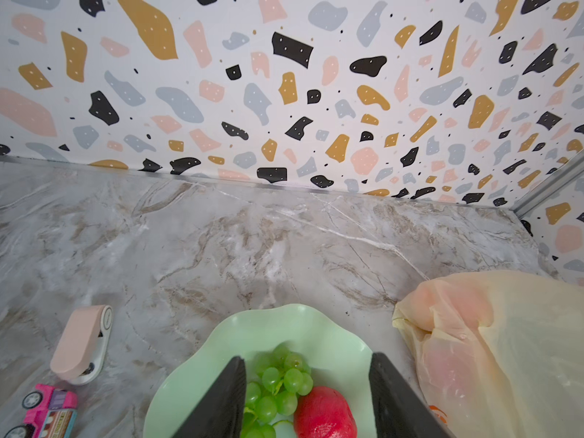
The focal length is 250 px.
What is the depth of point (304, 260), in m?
0.37
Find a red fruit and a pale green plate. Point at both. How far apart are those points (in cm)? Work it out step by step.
Red fruit: at (322, 414), depth ≈ 22.0 cm
Pale green plate: at (252, 330), depth ≈ 24.6 cm
Difference in the image plane ≈ 9.2 cm
Depth difference = 24.6 − 22.0 = 2.6 cm
Total distance = √(difference in the image plane² + depth difference²) = √(9.2² + 2.6²) = 9.6 cm
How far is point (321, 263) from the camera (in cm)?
37.8
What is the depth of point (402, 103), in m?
0.39
